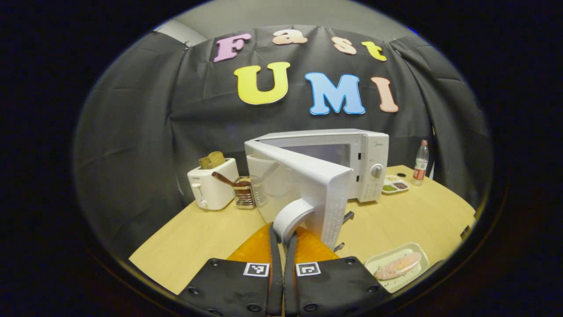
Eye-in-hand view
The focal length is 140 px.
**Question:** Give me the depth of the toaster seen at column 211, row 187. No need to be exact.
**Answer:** It's roughly 45 cm from the lens.

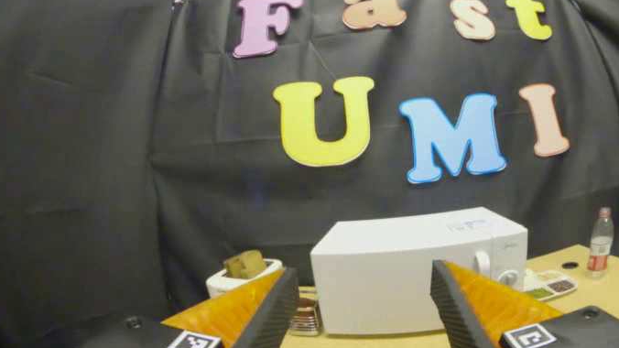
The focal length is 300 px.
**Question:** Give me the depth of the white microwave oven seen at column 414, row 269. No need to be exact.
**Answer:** It's roughly 52 cm from the lens.

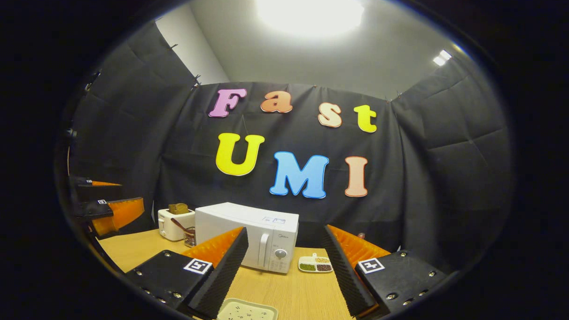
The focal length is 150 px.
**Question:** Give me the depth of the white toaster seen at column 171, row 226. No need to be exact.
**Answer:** It's roughly 47 cm from the lens.

